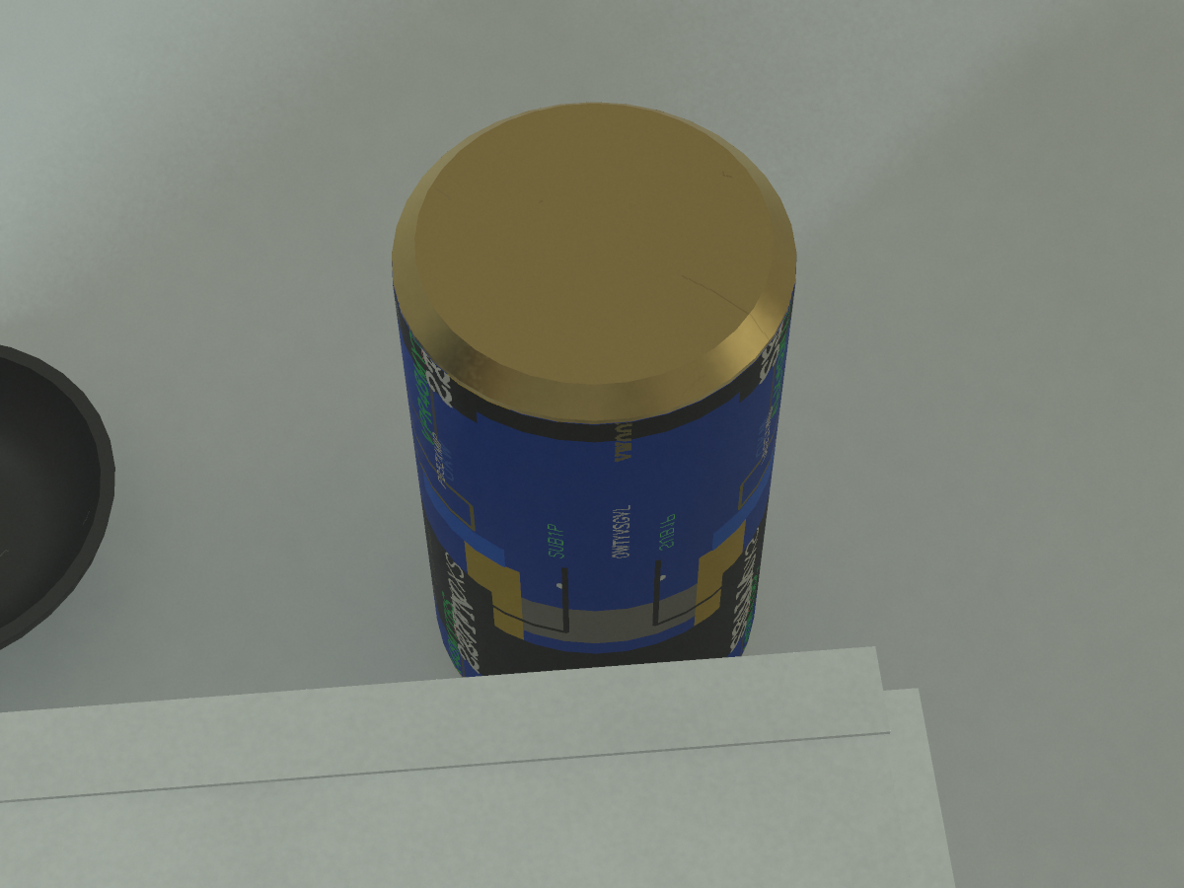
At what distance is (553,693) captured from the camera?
0.672ft

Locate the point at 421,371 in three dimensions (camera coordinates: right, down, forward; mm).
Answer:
(-28, -12, 345)

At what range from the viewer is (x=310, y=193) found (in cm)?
50.9

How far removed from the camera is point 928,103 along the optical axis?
52.4cm

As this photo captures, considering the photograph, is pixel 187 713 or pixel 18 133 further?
pixel 18 133

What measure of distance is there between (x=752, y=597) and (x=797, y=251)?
0.362 ft

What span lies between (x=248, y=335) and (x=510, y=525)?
0.144m

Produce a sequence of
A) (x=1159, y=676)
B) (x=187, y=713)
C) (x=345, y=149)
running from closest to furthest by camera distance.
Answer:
(x=187, y=713)
(x=1159, y=676)
(x=345, y=149)

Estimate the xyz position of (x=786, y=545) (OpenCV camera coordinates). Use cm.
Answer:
(4.1, 2.2, 45.5)

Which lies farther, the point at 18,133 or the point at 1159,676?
the point at 18,133

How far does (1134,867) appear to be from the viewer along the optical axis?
0.414 metres

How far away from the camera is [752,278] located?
1.116 ft

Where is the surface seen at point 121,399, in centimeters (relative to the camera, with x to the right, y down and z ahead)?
(-10.5, -1.0, 47.6)

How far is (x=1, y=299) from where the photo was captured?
492 millimetres

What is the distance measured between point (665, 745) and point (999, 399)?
0.947 feet

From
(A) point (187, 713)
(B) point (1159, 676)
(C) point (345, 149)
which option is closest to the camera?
(A) point (187, 713)

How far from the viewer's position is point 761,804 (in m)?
0.199

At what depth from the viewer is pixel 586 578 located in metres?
0.371

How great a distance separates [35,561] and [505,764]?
0.270 m

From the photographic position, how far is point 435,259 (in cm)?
34.2

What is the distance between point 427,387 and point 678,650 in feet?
0.276

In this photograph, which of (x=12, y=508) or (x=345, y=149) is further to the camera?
(x=345, y=149)
